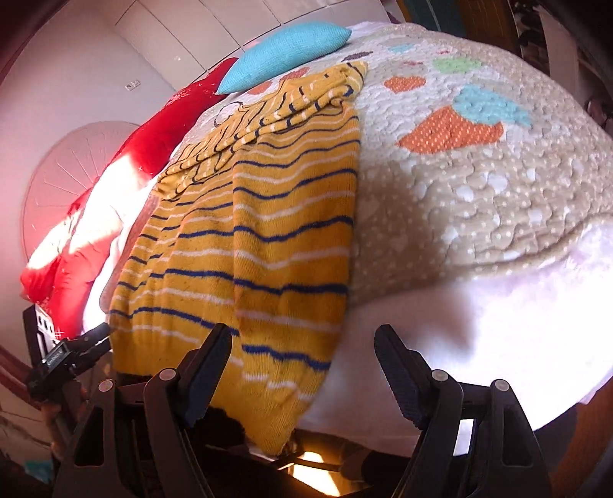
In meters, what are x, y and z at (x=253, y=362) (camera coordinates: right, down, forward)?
(-0.031, 0.061, 0.134)

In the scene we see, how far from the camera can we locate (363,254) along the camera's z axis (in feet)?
0.450

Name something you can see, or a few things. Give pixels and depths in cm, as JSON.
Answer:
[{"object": "quilted bedspread", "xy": [478, 184], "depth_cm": 11.3}]

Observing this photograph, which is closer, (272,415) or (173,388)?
(173,388)

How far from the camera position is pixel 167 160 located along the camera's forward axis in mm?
680

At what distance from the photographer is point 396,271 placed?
12.3 cm

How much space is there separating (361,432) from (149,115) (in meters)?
2.397

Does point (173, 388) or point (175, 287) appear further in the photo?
point (175, 287)

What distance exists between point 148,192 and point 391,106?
0.684m

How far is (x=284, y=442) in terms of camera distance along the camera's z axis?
11.5cm

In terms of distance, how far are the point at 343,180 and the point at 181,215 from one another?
0.234 m

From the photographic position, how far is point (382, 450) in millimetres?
88

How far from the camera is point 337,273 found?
13.1 centimetres

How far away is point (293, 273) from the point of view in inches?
5.68

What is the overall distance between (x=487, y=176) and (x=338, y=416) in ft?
0.569

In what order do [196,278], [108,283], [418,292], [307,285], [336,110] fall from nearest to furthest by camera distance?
1. [418,292]
2. [307,285]
3. [196,278]
4. [336,110]
5. [108,283]

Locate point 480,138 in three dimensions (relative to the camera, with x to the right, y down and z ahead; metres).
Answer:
(0.137, -0.097, 0.124)

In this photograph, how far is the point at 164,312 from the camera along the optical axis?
0.194 meters
